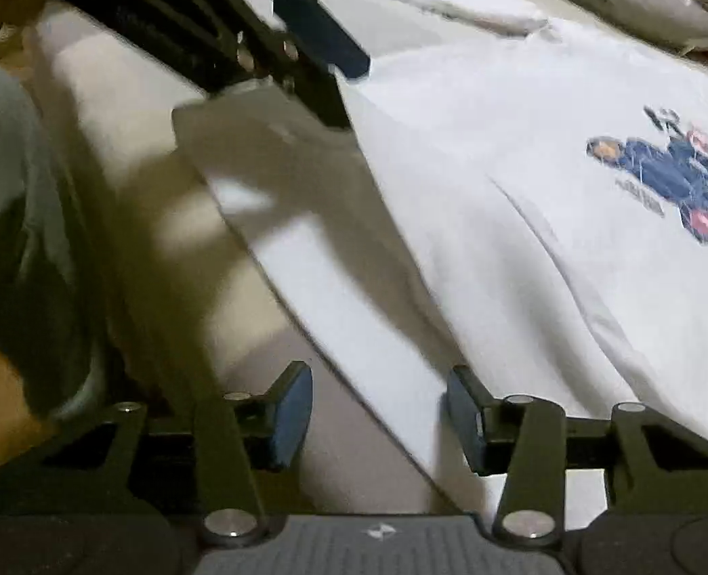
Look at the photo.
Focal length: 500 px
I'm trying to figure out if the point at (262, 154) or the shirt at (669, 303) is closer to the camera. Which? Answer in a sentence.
The closer one is the shirt at (669, 303).
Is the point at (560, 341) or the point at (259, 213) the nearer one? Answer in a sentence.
The point at (560, 341) is closest.
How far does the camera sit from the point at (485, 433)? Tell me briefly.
Maybe 93mm.
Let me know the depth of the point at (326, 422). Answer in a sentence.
The camera is 160mm from the point at (326, 422).
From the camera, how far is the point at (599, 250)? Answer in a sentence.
It's about 213mm away.
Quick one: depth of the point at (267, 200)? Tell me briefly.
Approximately 218mm.
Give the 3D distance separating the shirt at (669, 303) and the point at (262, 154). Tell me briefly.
roughly 204mm
